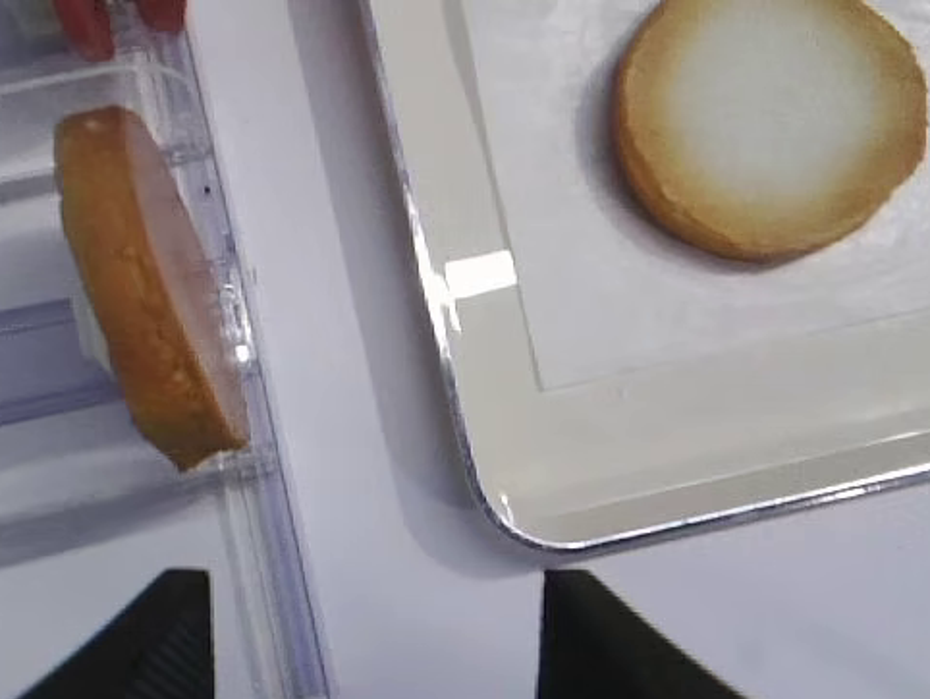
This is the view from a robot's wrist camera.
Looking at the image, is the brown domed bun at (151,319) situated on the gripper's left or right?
left

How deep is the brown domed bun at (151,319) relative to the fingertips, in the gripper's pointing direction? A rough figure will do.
about 10 centimetres

